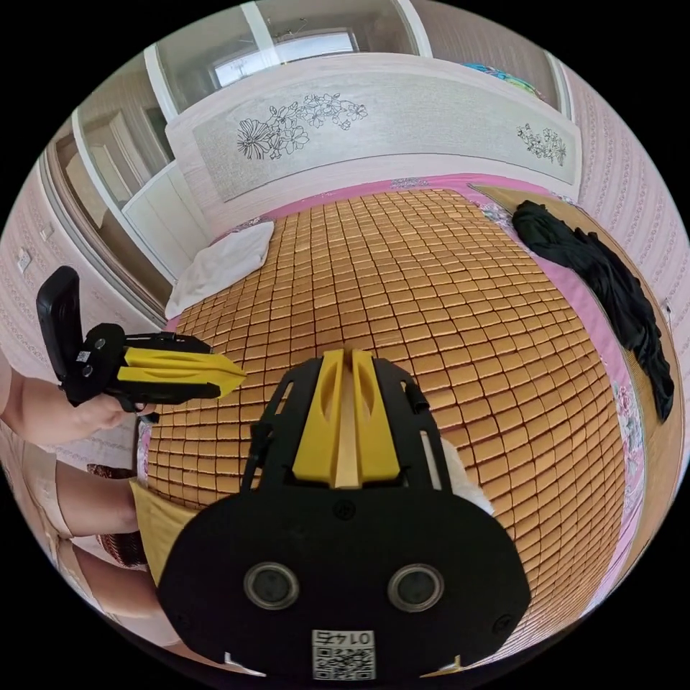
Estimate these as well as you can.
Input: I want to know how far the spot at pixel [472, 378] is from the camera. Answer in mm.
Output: It's roughly 225 mm from the lens.
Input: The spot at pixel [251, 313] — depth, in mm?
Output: Estimated at 359 mm.
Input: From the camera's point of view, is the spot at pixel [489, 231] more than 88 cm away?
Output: No.
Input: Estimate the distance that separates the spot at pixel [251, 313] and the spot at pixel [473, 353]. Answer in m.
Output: Somewhere around 0.380 m.
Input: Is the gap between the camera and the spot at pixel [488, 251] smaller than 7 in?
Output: No.
